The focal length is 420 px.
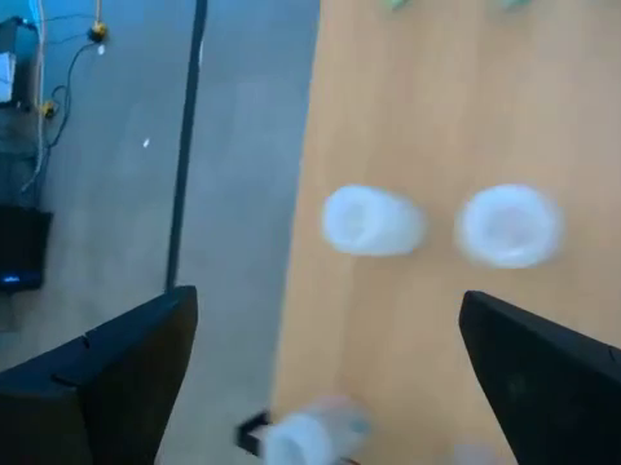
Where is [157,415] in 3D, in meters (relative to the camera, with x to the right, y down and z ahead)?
(-0.031, 0.036, 0.081)

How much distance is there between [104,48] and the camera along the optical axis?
2.14 m

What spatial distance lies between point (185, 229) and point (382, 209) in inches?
64.17

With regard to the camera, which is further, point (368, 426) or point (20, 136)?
point (20, 136)

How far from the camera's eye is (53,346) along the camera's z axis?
2.25 m

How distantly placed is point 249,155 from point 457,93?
1378 mm

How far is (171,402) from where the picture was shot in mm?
88

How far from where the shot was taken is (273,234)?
1.47 m

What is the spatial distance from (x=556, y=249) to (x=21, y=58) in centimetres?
314.3

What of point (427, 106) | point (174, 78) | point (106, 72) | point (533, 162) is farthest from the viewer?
point (106, 72)

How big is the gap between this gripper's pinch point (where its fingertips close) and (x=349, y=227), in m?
0.09

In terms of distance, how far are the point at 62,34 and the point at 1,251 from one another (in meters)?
1.29

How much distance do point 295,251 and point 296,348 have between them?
6.4 cm

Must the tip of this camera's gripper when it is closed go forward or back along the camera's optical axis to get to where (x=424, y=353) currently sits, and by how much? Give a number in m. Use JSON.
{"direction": "forward", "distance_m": 0.122}

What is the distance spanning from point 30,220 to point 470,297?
8.939 feet

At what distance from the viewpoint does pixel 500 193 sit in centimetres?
16.2

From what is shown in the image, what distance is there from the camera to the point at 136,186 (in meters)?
1.93

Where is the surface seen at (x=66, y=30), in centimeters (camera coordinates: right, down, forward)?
(-140.1, -116.3, 233.3)

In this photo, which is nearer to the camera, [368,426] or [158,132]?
[368,426]

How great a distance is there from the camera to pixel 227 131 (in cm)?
162.8

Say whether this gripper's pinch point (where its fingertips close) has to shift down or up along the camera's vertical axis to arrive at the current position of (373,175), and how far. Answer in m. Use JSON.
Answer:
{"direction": "up", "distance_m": 0.055}

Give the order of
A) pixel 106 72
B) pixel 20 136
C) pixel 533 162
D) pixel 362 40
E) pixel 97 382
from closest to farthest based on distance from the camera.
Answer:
1. pixel 97 382
2. pixel 533 162
3. pixel 362 40
4. pixel 106 72
5. pixel 20 136

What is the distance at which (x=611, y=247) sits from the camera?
0.19 metres

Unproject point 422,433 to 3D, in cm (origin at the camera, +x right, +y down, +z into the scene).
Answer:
(6.1, 11.0, 23.0)

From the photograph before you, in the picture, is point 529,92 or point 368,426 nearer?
point 529,92

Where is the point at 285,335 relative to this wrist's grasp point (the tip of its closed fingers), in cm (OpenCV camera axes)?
(-2.2, 4.9, 16.9)

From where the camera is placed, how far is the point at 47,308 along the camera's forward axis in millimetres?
2313
